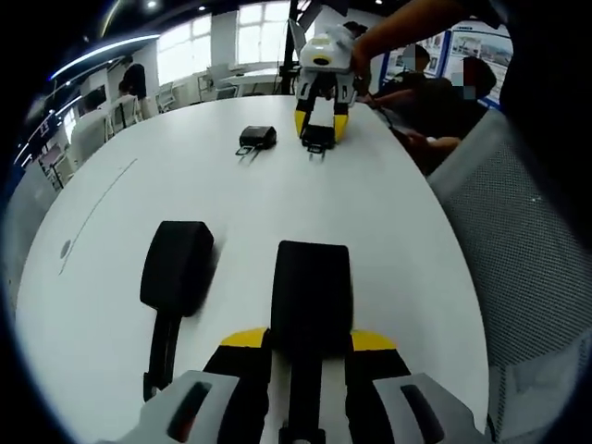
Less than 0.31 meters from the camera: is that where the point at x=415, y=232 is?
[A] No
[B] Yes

B

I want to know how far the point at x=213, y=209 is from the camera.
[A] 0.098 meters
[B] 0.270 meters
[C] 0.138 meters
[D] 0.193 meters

D

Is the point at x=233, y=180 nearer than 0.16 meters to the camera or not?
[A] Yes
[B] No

B

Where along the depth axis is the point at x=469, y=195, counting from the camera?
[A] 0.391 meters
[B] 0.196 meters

B

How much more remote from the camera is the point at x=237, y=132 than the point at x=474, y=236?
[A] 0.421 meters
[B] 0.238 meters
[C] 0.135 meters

C

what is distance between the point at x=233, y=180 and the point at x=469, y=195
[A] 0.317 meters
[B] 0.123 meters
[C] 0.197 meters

A

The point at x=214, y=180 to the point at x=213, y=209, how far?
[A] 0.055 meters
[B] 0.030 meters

A

